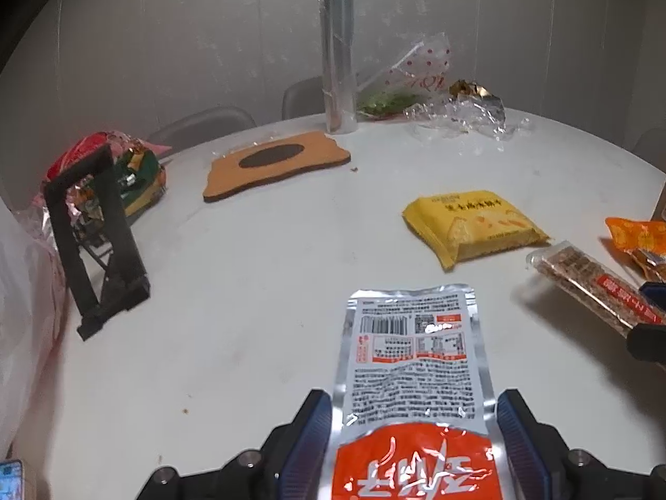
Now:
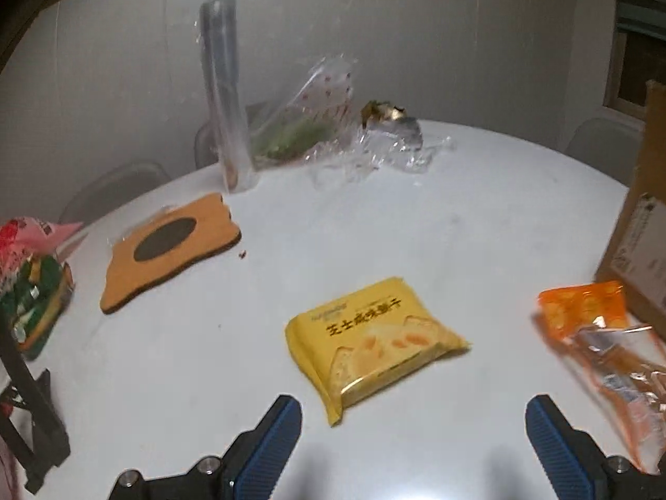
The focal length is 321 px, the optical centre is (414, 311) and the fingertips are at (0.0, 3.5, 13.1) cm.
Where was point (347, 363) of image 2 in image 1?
[464, 226]
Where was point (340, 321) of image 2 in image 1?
[455, 204]
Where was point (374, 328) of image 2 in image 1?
[483, 212]
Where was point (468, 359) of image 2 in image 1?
[550, 250]
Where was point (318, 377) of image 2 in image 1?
[435, 237]
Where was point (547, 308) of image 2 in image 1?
[612, 229]
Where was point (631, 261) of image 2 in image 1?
out of view
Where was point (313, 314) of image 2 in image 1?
[432, 198]
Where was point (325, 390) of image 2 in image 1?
[442, 244]
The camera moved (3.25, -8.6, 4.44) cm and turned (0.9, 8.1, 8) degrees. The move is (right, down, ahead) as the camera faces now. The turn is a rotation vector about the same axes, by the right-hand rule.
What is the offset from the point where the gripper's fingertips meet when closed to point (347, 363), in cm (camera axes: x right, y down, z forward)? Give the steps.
Same point in image 1: (464, 226)
Lens distortion: small
Corrected for the turn = (464, 226) rotated by (-0.9, -8.1, -8) degrees = (407, 229)
Parallax in y = 229 − 363 = -134 px
Pixels from centre = 229 − 311 = -82 px
Depth = (focal length × move down − pixels from centre × move ahead) / parallax = (321 × (-8.6) − (-82) × 4.44) / (-134) = (-2760.6 − (-364.08)) / (-134) = -2396.52 / (-134) = 17.9 cm
Right of the camera = (x − centre x) × depth / focal length = (347 − 414) × 17.9 / 321 = -3.7 cm
Down from the camera = (y − centre y) × depth / focal length = (363 − 311) × 17.9 / 321 = 2.9 cm
From the fingertips = (right, down, depth) − fingertips = (-3.7, 2.9, 17.9) − (0.0, 3.5, 13.1) = (-3.7, -0.6, 4.8) cm
Is that point where the fingertips would close? no
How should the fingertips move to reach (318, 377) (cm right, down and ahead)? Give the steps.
Same point in image 1: (435, 237)
Lens distortion: small
Corrected for the turn = (435, 237) rotated by (-0.9, -8.1, -8) degrees = (380, 243)
Parallax in y = 243 − 377 = -134 px
Pixels from centre = 243 − 311 = -68 px
Depth = (focal length × move down − pixels from centre × move ahead) / parallax = (321 × (-8.6) − (-68) × 4.44) / (-134) = (-2760.6 − (-301.92)) / (-134) = -2458.68 / (-134) = 18.3 cm
Right of the camera ≈ -5.8 cm
Down from the camera ≈ 4.0 cm
From the fingertips = (right, down, depth) − fingertips = (-5.8, 4.0, 18.3) − (0.0, 3.5, 13.1) = (-5.8, 0.5, 5.2) cm
Is that point where the fingertips would close? no
